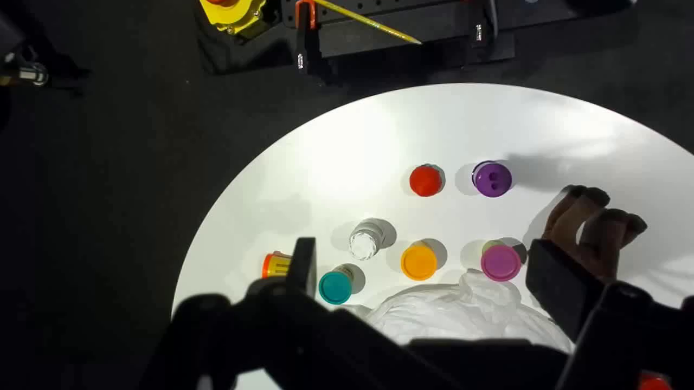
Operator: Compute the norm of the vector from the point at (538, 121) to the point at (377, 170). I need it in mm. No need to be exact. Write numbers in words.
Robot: Two hundred thirty-three millimetres.
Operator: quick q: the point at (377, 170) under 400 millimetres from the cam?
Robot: No.
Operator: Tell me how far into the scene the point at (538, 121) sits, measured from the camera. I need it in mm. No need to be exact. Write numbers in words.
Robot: Five hundred forty-five millimetres.
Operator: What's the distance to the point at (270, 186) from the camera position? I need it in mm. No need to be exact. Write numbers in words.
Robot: Six hundred fifty millimetres.
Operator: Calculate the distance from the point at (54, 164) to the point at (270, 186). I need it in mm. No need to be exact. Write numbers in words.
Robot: One thousand five hundred two millimetres.
